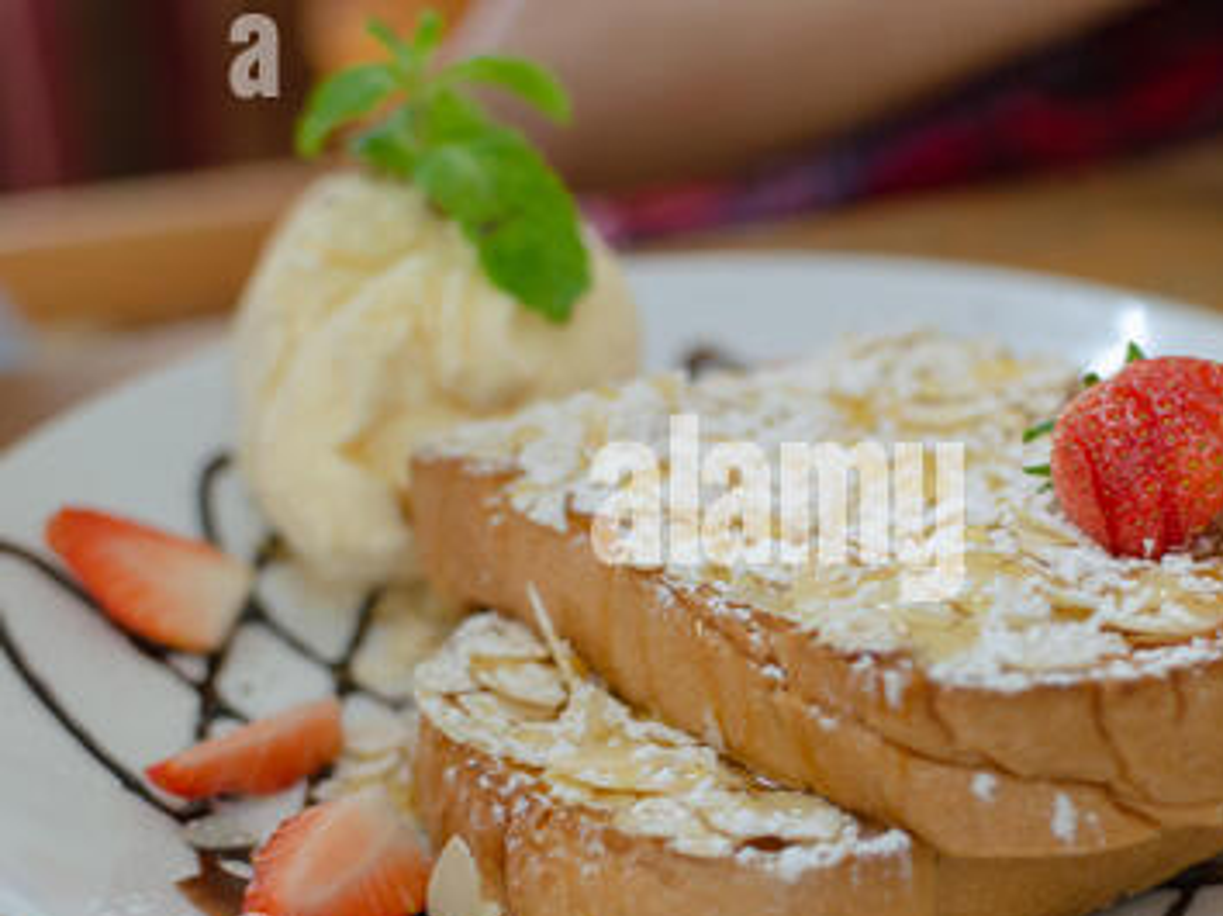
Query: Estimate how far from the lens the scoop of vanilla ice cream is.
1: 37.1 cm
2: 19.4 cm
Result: 1
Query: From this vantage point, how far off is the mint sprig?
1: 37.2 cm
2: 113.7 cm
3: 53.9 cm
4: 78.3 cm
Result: 1
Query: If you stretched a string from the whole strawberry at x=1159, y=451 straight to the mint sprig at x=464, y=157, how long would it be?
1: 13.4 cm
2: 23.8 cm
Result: 1
